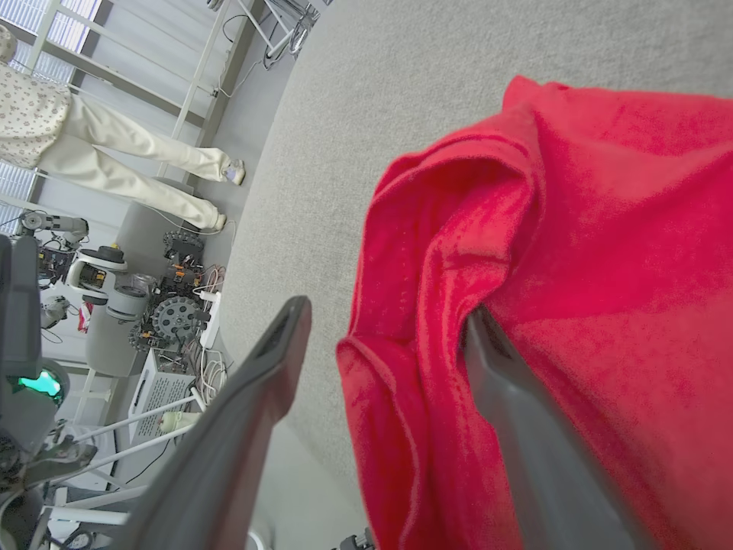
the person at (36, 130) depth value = 129.3 cm
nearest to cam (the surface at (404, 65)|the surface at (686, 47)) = the surface at (686, 47)
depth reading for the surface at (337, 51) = 36.5 cm
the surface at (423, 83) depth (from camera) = 23.2 cm
